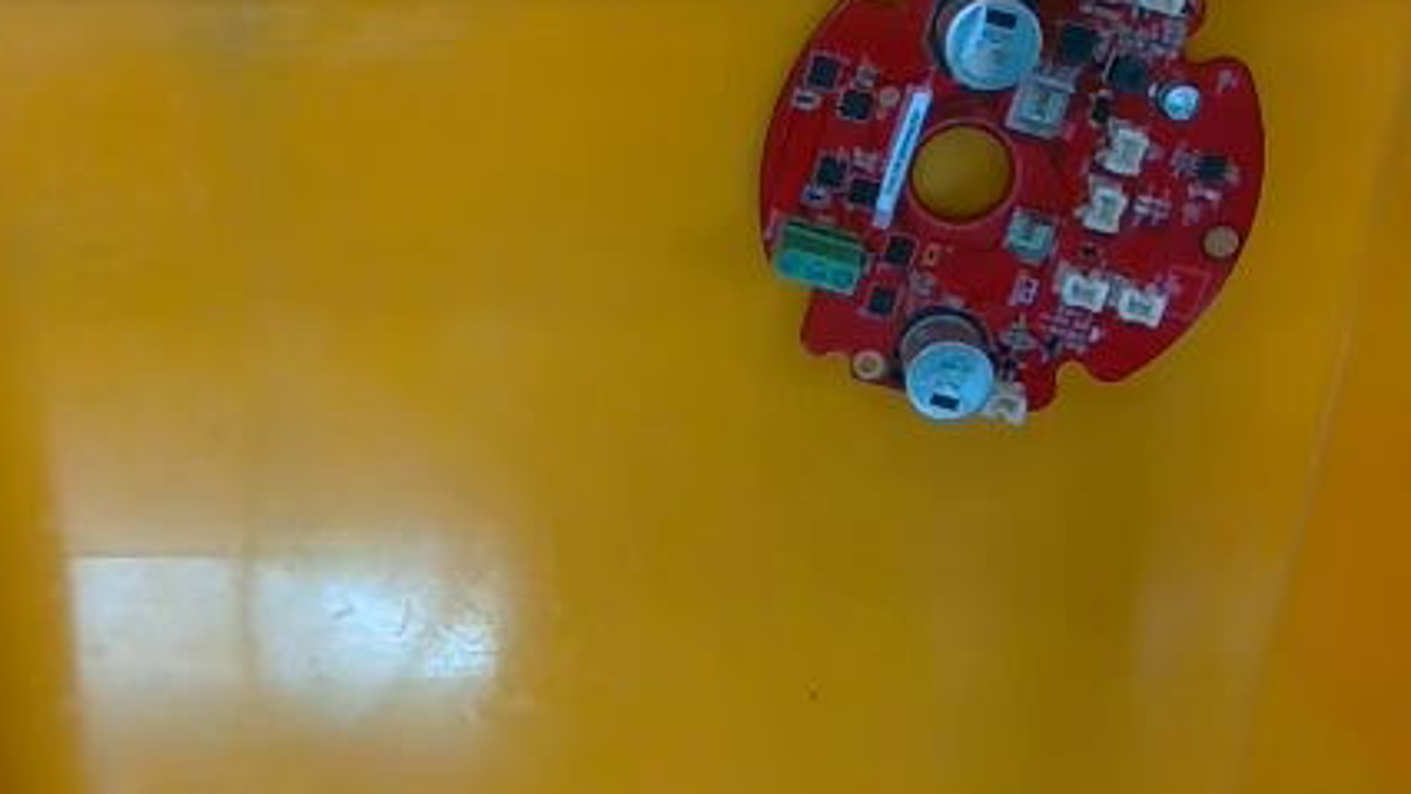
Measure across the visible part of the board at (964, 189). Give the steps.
Actual size ≈ 9.2 cm
Opposite edges: (758, 189), (1259, 189)
Size in pixels = 1259 − 758 = 501 px
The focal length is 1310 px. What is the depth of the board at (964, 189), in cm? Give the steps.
Depth = focal length × actual size ÷ size in pixels = 1310 × 9.2 ÷ 501 = 24.1 cm
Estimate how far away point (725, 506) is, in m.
0.283
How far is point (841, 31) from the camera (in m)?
0.239
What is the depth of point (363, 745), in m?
0.308
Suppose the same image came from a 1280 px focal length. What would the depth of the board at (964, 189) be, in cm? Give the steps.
Depth = focal length × actual size ÷ size in pixels = 1280 × 9.2 ÷ 501 = 23.5 cm
